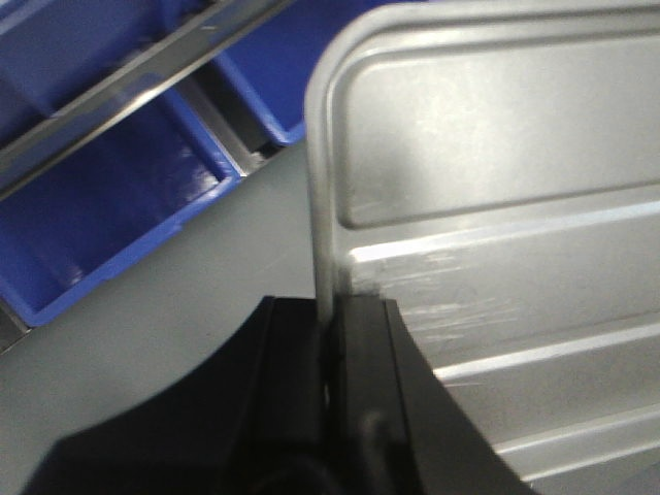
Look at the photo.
Q1. Figure out whether pixel [548, 84] or pixel [179, 429] is nearer the camera. Use a full sentence.
A1. Pixel [179, 429] and pixel [548, 84] differ in depth, and the closer of them is pixel [179, 429].

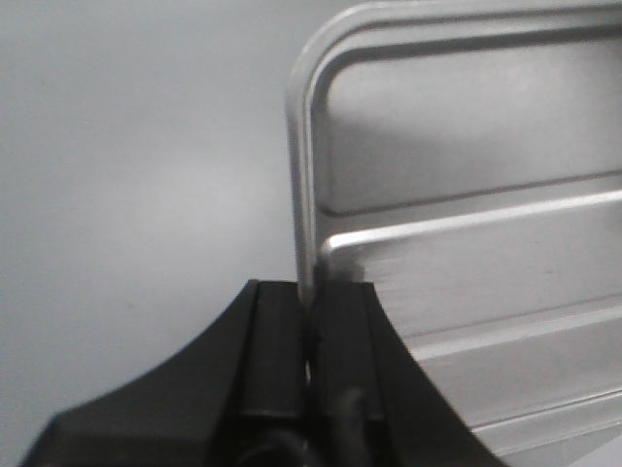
Q2. Figure out whether the tray at [466, 244] or pixel [304, 187] is nearer the camera. Use a full sentence.
A2. Pixel [304, 187] and the tray at [466, 244] differ in depth, and the closer of them is pixel [304, 187].

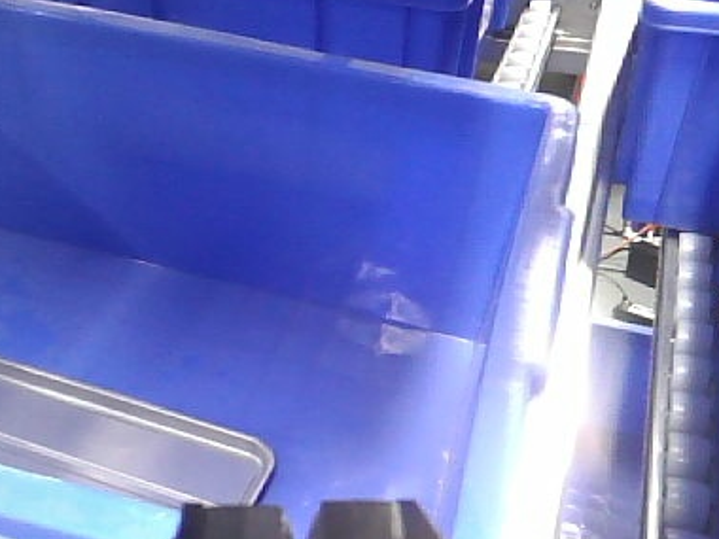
Q3. Figure out whether the blue box at [252, 116] or pixel [526, 473] is nearer the camera. Use a full sentence.
A3. Pixel [526, 473] and the blue box at [252, 116] differ in depth, and the closer of them is pixel [526, 473].

